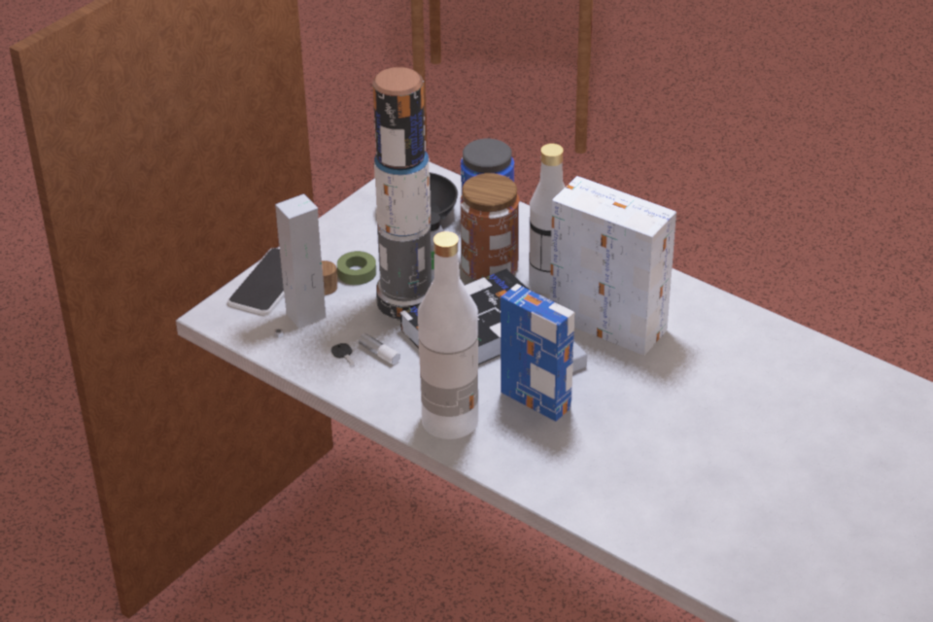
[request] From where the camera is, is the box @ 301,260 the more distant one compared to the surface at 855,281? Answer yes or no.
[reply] no
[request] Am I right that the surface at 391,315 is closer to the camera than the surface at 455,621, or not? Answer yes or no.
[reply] yes
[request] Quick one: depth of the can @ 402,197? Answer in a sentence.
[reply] From where the picture was taken, the can @ 402,197 is about 2.44 m away.
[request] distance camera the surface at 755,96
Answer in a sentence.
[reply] Seen from the camera, the surface at 755,96 lies at a depth of 4.47 m.
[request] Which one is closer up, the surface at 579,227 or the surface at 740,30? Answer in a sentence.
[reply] Of the surface at 579,227 and the surface at 740,30, nearest the camera position is the surface at 579,227.
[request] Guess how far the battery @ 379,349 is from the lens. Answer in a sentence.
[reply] The image puts the battery @ 379,349 at a depth of 2.50 m.
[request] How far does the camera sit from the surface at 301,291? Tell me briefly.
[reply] The surface at 301,291 is at a depth of 2.52 m.
